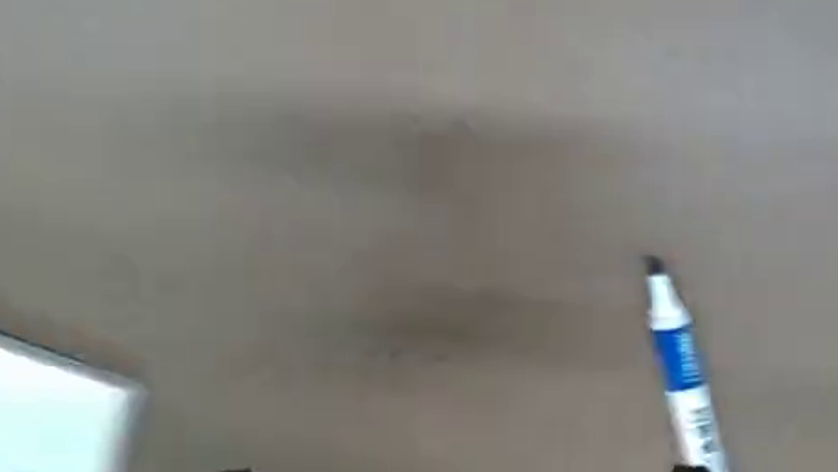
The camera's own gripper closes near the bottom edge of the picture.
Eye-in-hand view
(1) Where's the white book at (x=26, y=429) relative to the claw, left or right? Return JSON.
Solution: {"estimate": "left"}
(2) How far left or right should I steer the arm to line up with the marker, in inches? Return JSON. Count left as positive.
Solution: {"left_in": -3.3}
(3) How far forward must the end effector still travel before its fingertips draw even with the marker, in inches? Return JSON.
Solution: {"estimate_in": 5.9}
